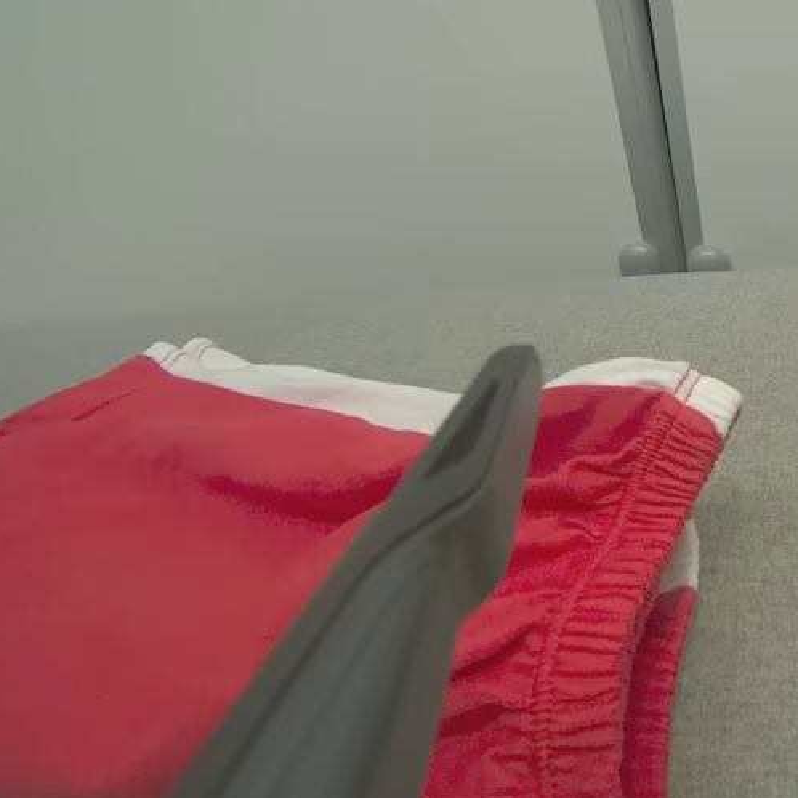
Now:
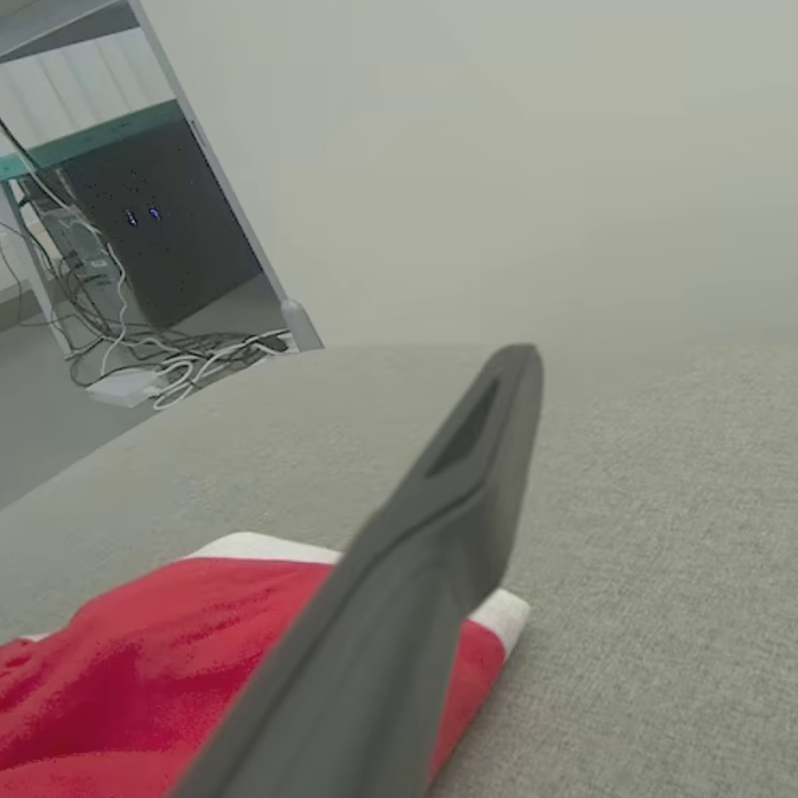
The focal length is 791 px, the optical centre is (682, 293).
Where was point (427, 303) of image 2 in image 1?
[45, 292]
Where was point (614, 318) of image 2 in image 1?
[267, 293]
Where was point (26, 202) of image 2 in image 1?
out of view
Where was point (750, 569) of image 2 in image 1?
hidden
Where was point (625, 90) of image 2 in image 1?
[254, 57]
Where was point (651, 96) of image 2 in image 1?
[282, 64]
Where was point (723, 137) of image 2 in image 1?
[361, 105]
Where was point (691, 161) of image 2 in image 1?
[331, 129]
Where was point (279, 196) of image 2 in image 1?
out of view
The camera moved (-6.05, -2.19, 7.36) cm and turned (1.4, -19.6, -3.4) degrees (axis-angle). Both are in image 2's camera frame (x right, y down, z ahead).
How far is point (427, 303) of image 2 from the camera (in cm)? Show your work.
Match in image 1: (45, 292)
Lens distortion: too large to triangulate
Depth by eye ≈ 102.4 cm
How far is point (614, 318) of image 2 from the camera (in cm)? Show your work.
Match in image 1: (267, 293)
Lens distortion: small
With the camera's turn undone = (267, 293) rotated by (-1.4, 19.6, 3.4) degrees = (570, 297)
Parallax in x = 570 - 614 = -44 px
Pixels from centre = 570 - 682 = -112 px
Depth = (focal length · move right - pixels from centre · move ahead) / parallax = (791 · (-6.05) - (-112) · 7.36) / (-44) = (-4785.55 - (-824.32)) / (-44) = -3961.23 / (-44) = 90.0 cm
